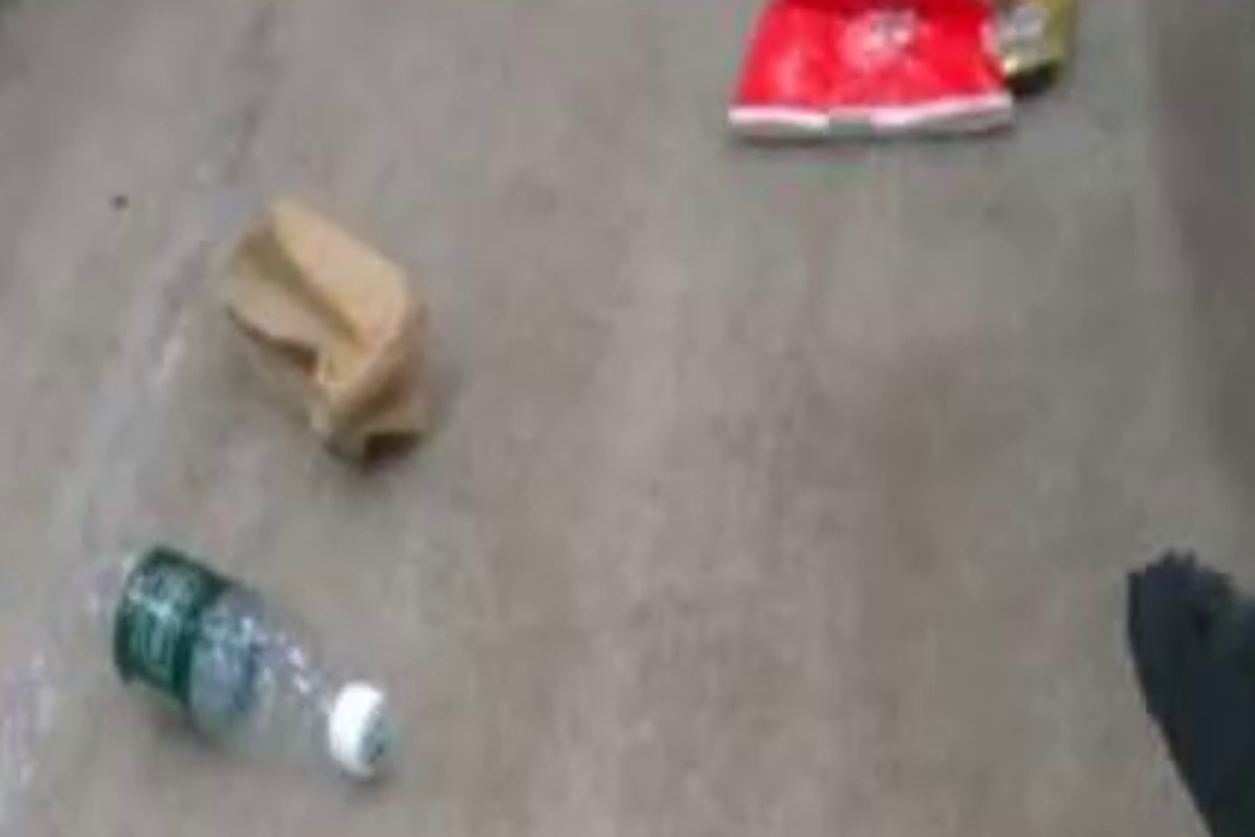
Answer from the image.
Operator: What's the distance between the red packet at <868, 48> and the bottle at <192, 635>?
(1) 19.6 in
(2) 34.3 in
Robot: 1
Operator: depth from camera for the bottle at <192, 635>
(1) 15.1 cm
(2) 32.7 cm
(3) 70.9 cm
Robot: 3
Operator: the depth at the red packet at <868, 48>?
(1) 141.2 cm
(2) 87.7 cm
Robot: 2
